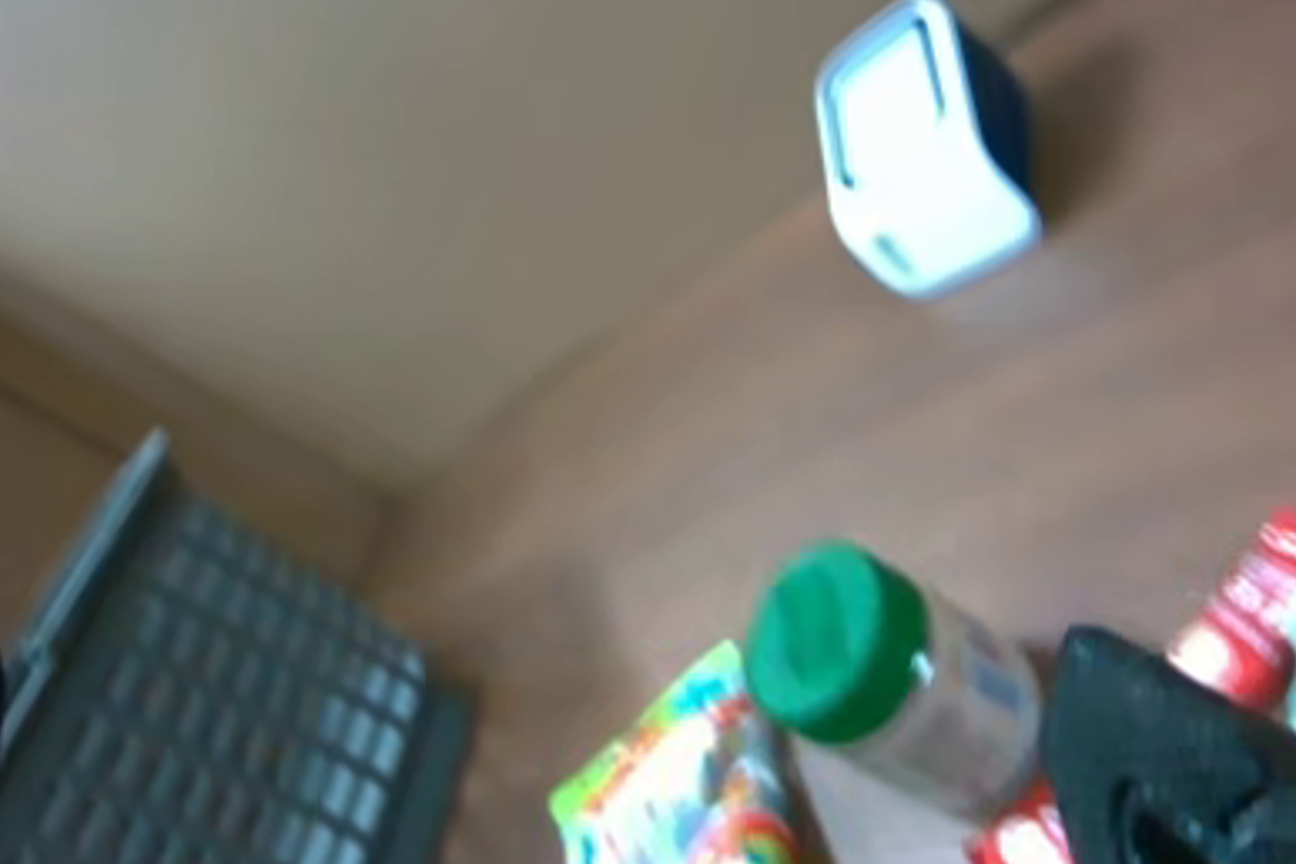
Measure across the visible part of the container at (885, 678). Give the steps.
True size ~ 6.0 cm
Opposite edges: (856, 763), (944, 601)
Size in the image = sqrt((944 - 856)**2 + (763 - 601)**2) = 184 px
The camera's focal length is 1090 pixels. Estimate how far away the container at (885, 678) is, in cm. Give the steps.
Distance from the camera = focal length * true size / size in the image = 1090 * 6.0 / 184 = 35.5 cm
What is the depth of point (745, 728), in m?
0.475
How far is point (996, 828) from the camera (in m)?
0.364
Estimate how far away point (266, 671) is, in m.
0.665
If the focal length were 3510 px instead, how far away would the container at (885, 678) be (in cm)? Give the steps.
Distance from the camera = focal length * true size / size in the image = 3510 * 6.0 / 184 = 114.5 cm
